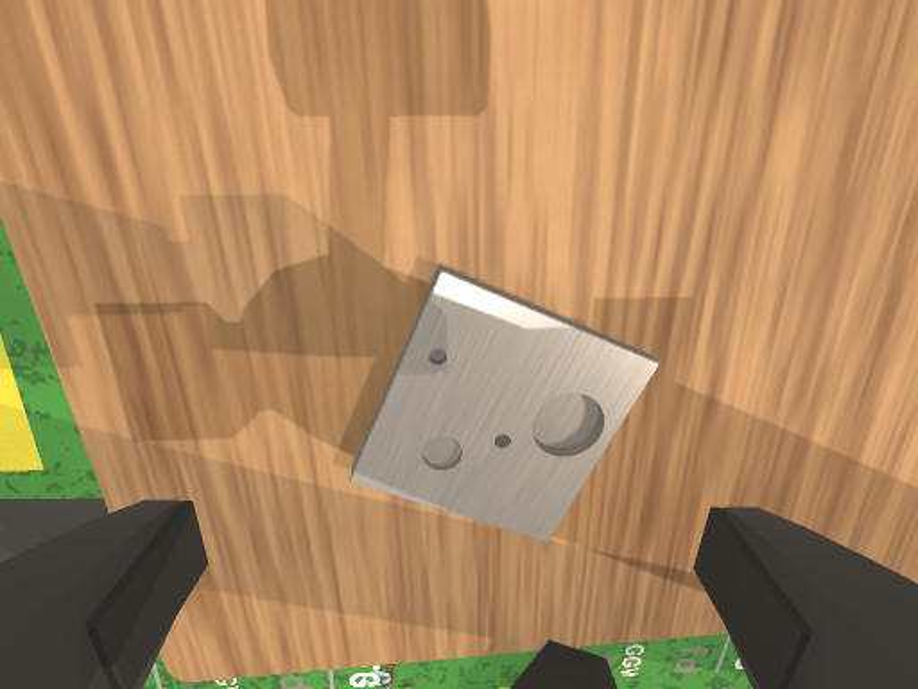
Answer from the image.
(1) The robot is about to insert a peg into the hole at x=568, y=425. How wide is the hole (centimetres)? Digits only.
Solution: 3
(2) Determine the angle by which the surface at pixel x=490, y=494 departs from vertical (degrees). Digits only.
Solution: 90
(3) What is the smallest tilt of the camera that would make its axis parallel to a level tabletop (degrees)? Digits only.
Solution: 68
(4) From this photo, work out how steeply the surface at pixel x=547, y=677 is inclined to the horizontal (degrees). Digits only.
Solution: 90
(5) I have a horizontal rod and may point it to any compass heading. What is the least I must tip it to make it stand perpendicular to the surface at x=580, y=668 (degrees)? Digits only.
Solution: 0
